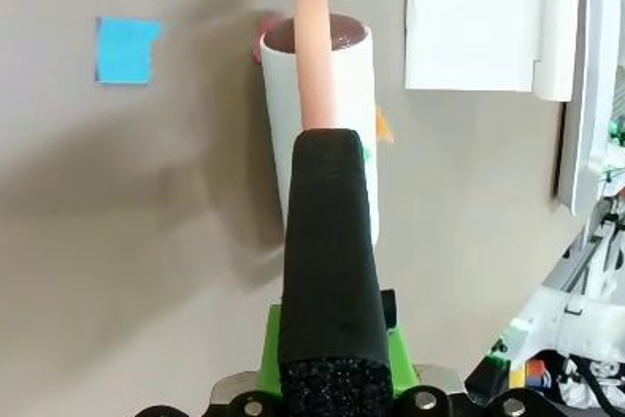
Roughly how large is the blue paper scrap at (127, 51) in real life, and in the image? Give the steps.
Real size: about 2.3 cm
Edges: (125, 84), (130, 18)
Size in the image = sqrt((130 - 125)^2 + (84 - 18)^2) = 66 px
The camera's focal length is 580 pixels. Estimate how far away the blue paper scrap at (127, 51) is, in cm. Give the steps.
Distance = focal length * real size / size in the image = 580 * 2.3 / 66 = 20.2 cm
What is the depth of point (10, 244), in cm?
17.1
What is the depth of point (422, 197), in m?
0.394
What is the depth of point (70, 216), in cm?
18.8
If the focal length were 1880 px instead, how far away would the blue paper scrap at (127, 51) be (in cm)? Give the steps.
Distance = focal length * real size / size in the image = 1880 * 2.3 / 66 = 65.5 cm
